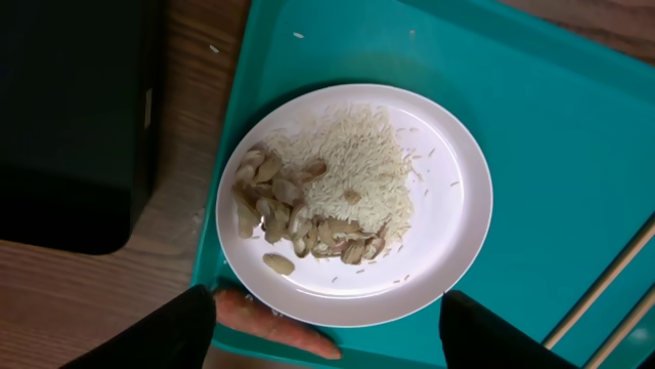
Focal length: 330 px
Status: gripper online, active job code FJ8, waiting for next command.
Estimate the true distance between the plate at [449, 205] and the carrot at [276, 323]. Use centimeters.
16.6 centimetres.
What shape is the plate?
Round
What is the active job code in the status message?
The active job code is FJ8.
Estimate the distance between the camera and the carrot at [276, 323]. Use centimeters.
27.1 centimetres.
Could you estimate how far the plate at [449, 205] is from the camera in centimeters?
24.3 centimetres.
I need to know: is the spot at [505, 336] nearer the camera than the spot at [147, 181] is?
Yes.
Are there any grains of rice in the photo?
Yes, there is a pile of white rice grains.
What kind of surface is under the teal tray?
The tray is resting on a brown wooden surface.
